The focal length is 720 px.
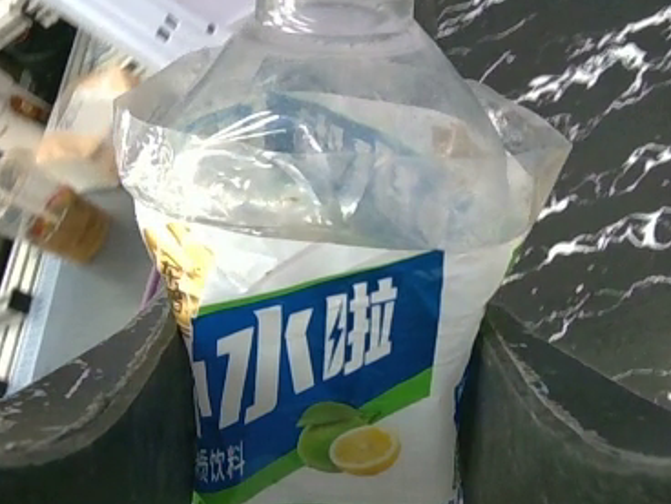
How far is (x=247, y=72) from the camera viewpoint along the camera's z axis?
0.342ft

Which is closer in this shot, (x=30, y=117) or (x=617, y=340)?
(x=617, y=340)

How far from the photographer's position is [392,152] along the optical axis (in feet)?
0.32

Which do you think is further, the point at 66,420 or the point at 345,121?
the point at 345,121

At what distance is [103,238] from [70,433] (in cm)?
77.4

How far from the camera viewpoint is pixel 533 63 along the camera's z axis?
1.810ft

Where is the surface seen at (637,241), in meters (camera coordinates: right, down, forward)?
(0.188, -0.007, 0.441)

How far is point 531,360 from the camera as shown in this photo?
3.81 inches

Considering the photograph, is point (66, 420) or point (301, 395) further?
point (301, 395)

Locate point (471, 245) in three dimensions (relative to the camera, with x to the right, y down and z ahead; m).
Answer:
(0.019, -0.001, 0.102)

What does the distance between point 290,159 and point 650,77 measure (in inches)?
18.15

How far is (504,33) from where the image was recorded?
1.918ft

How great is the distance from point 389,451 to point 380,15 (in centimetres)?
6.9

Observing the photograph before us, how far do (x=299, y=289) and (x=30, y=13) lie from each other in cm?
140.6

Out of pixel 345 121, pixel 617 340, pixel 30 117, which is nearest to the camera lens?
pixel 345 121

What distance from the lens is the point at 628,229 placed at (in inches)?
17.65

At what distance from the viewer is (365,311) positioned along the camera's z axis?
0.339ft

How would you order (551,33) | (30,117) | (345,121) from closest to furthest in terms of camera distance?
(345,121)
(551,33)
(30,117)

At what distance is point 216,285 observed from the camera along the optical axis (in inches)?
4.12

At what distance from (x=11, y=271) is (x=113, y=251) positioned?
0.21 metres

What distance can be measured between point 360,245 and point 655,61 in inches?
18.32

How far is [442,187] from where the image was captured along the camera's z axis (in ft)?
0.32

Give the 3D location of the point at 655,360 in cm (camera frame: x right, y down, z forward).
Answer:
(18.2, 6.1, 40.7)
